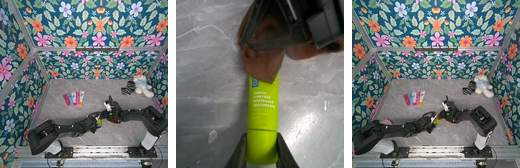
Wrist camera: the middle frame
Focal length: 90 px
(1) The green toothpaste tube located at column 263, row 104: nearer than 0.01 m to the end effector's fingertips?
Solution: No
